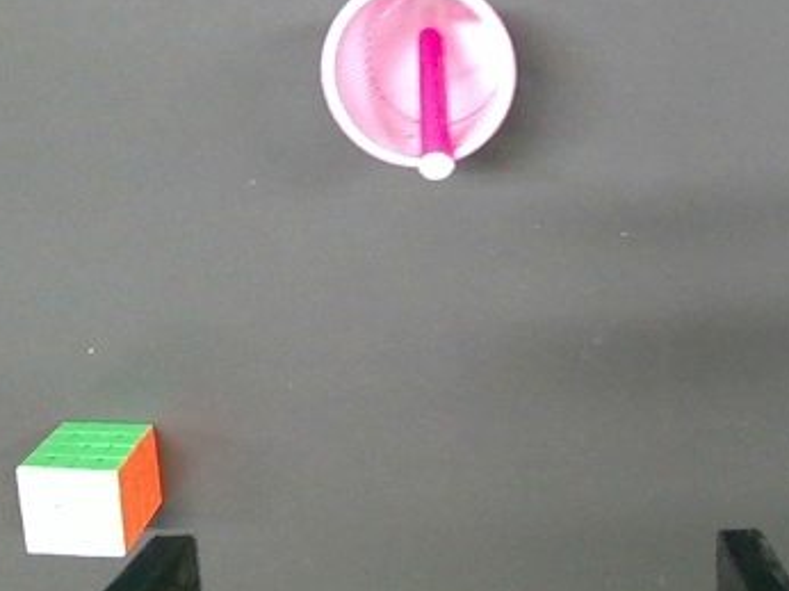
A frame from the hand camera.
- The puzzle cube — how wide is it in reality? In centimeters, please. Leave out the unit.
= 8.7
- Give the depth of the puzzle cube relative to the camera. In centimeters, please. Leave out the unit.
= 52.3
